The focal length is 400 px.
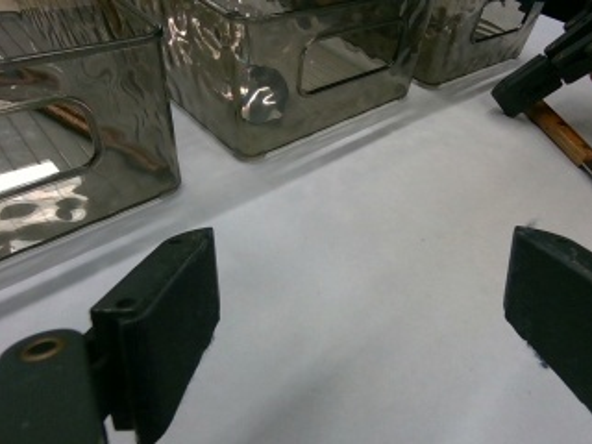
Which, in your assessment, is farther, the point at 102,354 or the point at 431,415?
the point at 431,415

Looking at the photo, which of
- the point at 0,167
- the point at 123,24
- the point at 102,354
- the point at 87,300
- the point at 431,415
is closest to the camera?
the point at 102,354

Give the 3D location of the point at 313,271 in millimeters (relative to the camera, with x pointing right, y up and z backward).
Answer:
(8, -22, -177)

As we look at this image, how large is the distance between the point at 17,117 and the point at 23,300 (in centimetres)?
12.8

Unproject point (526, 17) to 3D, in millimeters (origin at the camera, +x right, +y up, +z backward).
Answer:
(201, 179, -331)

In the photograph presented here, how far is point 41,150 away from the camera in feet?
0.713

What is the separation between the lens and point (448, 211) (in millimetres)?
210

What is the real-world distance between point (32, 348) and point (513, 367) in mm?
156

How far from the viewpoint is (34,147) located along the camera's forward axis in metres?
0.219

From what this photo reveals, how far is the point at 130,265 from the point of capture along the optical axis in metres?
0.173

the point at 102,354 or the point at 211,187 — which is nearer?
the point at 102,354

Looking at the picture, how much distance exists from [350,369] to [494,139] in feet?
0.662

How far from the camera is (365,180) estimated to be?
0.224 m

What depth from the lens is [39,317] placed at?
0.506ft

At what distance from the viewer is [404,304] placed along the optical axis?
0.167 metres

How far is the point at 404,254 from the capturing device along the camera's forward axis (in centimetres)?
18.7

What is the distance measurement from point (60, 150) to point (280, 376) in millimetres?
166
